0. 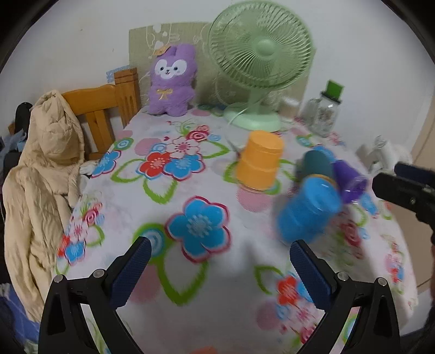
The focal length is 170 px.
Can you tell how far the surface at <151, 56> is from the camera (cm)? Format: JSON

{"value_cm": 36.1}

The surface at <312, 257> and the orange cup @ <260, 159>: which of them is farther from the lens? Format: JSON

{"value": "orange cup @ <260, 159>"}

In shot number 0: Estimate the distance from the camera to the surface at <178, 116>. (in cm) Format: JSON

{"value_cm": 42.3}

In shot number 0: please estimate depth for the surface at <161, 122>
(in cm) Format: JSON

{"value_cm": 39.6}

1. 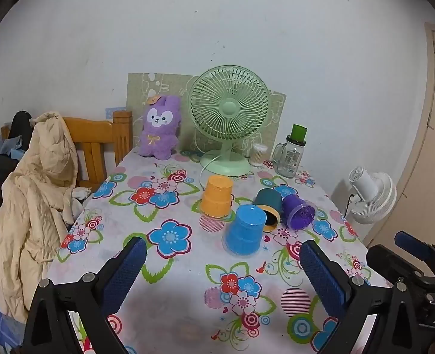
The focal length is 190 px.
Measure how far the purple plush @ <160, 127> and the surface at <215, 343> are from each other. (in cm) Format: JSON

{"value_cm": 57.9}

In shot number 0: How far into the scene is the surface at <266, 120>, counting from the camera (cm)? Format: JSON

{"value_cm": 40.9}

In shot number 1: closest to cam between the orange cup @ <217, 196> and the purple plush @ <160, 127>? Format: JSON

{"value": "orange cup"}

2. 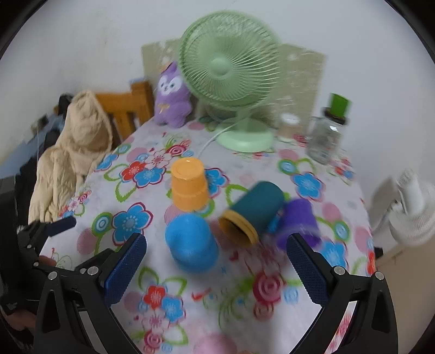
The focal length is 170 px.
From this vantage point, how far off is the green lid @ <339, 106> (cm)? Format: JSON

{"value_cm": 27.8}

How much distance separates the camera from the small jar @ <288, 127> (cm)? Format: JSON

{"value_cm": 41.7}

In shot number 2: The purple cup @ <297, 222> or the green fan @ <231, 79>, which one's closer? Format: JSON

{"value": "purple cup"}

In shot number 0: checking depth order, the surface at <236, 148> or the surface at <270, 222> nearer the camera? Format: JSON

{"value": "surface at <270, 222>"}

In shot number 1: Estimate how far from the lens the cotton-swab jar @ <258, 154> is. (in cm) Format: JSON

{"value_cm": 66.3}

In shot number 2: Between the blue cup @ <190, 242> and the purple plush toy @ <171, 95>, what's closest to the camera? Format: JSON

{"value": "blue cup"}

